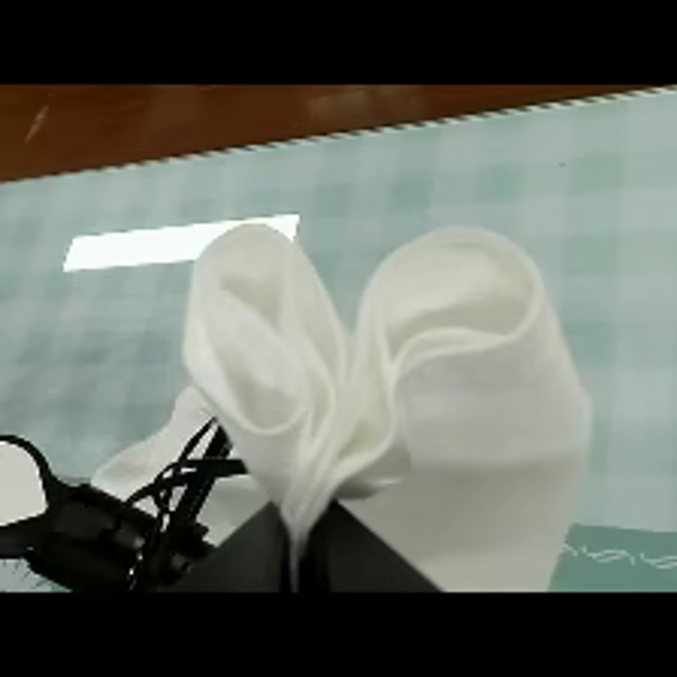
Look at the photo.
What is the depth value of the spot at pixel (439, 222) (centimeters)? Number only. 59.7
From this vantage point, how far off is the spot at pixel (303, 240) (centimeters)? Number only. 64.6
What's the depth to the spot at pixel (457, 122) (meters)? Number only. 0.633
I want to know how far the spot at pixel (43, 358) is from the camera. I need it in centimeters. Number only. 71.7
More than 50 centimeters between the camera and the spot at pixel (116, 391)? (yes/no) Yes
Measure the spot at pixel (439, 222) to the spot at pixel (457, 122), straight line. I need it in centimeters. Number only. 10.8
